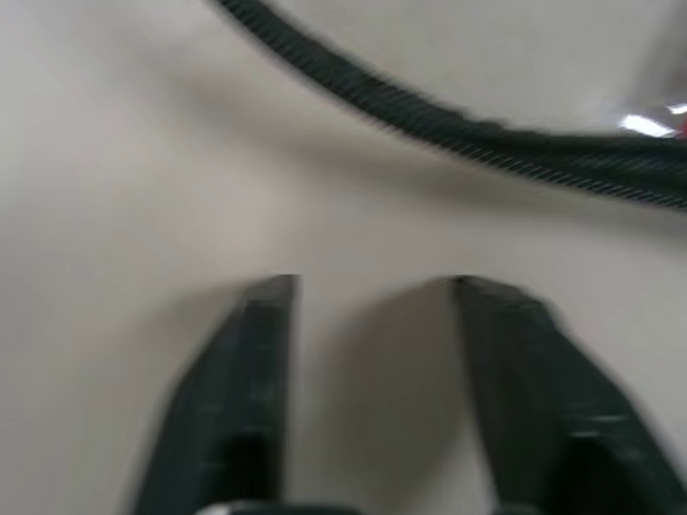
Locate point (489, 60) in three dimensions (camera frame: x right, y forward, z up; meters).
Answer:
(0.031, 0.113, 0.041)

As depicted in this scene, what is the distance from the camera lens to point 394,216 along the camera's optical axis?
0.110 metres

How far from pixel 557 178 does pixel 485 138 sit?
0.015 meters

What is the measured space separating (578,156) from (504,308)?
1.35 inches

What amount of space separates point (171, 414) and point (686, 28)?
0.125m

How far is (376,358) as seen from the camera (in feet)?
0.343

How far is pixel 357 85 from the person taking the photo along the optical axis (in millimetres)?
107

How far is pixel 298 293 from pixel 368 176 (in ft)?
0.092

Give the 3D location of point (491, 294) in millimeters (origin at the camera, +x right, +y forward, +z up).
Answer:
(25, 92, -6)

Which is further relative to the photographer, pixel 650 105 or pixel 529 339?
pixel 650 105

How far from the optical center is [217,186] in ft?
0.384

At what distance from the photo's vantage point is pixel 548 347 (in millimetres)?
78

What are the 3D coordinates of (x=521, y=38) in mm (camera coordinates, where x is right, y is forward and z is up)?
(38, 115, 47)

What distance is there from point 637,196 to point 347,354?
2.43 inches

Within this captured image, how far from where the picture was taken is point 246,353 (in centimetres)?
7.4

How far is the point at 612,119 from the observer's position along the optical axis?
10.8 centimetres

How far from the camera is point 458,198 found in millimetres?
109

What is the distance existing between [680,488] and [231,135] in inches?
3.95

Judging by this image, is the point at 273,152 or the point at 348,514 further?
the point at 273,152

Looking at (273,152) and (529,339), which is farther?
(273,152)

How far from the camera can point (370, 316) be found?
0.352ft
